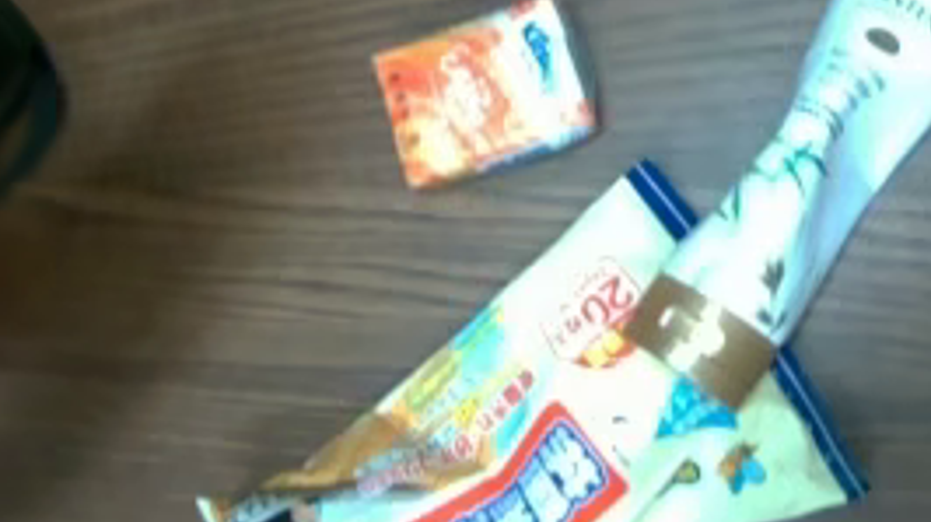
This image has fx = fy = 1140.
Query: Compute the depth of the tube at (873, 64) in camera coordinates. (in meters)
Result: About 0.372 m
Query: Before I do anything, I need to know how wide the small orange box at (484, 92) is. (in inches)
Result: About 2.9 in
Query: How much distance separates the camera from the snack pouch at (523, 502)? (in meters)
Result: About 0.396 m
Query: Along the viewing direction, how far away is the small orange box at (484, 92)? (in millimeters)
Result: About 420 mm
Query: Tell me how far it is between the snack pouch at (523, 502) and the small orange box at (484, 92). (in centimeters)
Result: About 14.7 cm
